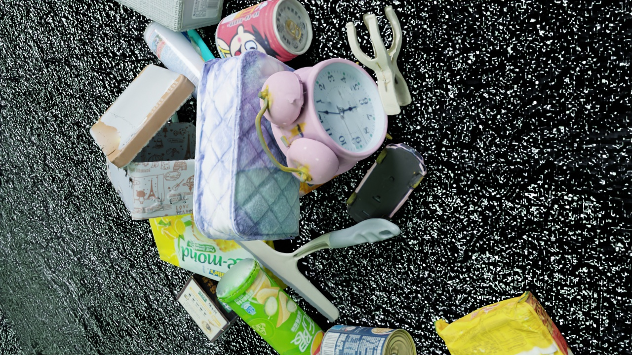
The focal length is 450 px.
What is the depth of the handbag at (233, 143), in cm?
48.6
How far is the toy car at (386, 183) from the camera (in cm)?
50.8
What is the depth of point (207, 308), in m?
0.81
